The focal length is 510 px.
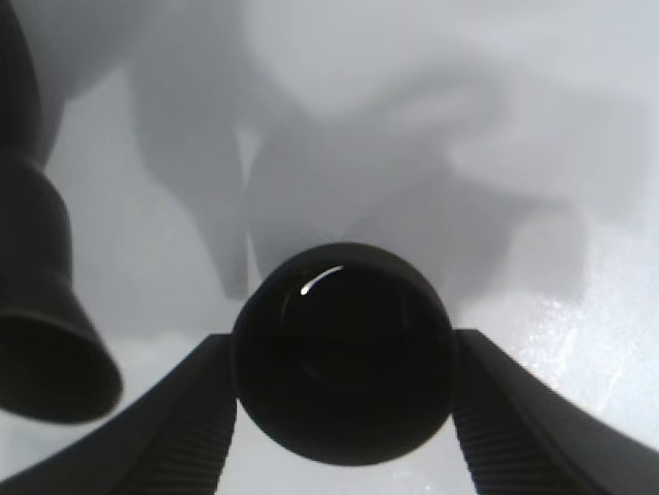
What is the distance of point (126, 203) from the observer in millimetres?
149

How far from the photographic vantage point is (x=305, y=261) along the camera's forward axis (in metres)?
0.147

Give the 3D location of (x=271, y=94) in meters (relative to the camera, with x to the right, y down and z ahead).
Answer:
(-0.016, -0.037, 0.139)

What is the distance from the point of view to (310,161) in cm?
14.2

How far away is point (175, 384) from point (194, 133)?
7.5cm

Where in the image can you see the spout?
(46, 361)

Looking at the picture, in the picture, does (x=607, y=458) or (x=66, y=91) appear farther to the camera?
(x=66, y=91)

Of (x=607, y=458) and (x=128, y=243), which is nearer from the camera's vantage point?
(x=607, y=458)

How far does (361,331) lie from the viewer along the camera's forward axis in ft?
0.491

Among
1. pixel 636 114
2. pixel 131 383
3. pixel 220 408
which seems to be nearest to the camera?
pixel 220 408

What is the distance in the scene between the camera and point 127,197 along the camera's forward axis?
148mm

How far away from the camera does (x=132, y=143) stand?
0.145 m

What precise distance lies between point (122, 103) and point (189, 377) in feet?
0.280

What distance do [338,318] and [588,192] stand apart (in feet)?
0.249

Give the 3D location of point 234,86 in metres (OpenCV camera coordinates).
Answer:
(-0.026, -0.039, 0.140)

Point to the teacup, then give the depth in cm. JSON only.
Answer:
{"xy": [340, 352], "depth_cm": 15.1}

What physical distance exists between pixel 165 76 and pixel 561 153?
0.108 metres

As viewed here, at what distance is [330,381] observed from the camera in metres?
0.150

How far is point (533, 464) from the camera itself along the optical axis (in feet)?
0.257
